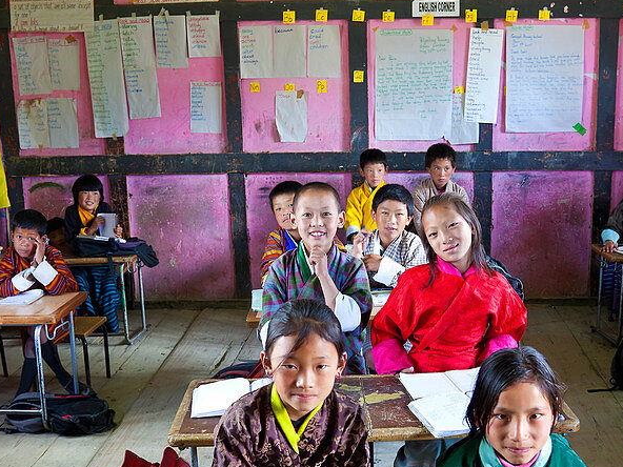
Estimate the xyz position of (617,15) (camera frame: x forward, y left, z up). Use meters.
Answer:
(5.98, -2.39, 1.70)

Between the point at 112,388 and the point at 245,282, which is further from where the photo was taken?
the point at 245,282

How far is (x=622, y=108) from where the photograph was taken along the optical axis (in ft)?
20.1

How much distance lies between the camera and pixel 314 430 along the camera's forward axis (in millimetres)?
1855

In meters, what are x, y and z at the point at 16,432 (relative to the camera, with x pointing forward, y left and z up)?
(4.01, 1.56, -1.06)

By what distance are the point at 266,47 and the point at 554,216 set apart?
2721mm

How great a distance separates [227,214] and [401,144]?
156 centimetres

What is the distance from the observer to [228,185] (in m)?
6.39

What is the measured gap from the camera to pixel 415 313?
2.85 metres

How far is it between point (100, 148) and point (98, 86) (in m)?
0.50

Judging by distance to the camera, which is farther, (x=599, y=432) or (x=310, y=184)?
(x=599, y=432)

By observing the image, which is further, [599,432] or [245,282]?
[245,282]

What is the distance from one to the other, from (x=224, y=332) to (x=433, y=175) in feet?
6.49

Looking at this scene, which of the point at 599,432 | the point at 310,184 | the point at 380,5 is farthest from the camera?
the point at 380,5

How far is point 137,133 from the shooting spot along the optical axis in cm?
640

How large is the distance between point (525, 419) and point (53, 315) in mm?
2703

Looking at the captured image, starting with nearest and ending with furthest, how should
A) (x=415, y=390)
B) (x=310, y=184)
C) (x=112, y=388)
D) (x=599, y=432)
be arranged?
(x=415, y=390) → (x=310, y=184) → (x=599, y=432) → (x=112, y=388)

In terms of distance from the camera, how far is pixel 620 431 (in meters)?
3.80

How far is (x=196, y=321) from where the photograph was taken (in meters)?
6.11

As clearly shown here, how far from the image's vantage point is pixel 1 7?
627 cm

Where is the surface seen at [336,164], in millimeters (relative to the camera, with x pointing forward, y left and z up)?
(6298, -207, 561)

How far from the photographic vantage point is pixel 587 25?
603 centimetres

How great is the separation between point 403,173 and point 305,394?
15.3ft
